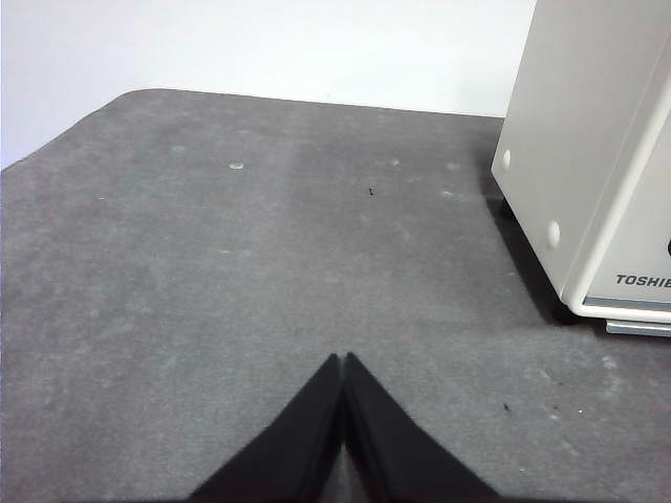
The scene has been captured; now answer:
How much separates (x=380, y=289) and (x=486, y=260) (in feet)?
0.336

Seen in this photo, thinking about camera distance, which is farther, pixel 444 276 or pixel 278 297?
pixel 444 276

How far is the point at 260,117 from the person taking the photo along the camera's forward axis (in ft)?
2.079

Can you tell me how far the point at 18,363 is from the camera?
0.264 meters

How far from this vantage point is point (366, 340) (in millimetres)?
300

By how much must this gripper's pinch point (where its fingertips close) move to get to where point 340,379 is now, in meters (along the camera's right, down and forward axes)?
(-0.002, -0.001, -0.017)

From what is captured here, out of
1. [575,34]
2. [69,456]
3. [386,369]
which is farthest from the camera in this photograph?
[575,34]

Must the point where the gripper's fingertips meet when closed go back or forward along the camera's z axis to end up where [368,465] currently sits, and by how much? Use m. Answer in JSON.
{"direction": "back", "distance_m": 0.046}

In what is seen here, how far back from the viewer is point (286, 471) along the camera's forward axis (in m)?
0.073

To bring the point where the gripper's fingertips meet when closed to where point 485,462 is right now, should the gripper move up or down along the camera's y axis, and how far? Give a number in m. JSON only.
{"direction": "down", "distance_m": 0.074}

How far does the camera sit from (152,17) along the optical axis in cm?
64.5

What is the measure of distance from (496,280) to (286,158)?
27.4 centimetres

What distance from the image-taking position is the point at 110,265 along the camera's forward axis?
34.2 centimetres

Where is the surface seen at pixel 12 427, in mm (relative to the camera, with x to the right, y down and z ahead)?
(-161, 85, 231)

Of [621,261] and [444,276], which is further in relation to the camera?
[444,276]

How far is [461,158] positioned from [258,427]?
424mm

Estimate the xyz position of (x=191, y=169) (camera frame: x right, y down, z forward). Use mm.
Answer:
(-155, -84, 485)

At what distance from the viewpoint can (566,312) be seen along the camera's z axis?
1.107 feet

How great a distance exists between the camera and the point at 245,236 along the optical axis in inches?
15.30

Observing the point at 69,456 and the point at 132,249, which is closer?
the point at 69,456

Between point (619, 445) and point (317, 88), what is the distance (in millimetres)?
594

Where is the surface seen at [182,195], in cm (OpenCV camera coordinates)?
(-14.8, -5.2, 43.9)

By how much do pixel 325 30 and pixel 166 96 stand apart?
0.796 ft

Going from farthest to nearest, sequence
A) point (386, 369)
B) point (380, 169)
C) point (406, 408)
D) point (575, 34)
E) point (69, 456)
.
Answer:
point (380, 169) → point (575, 34) → point (386, 369) → point (406, 408) → point (69, 456)

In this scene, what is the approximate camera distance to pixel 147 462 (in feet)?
0.727

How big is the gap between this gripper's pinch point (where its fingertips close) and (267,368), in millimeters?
162

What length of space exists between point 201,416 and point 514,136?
0.325 m
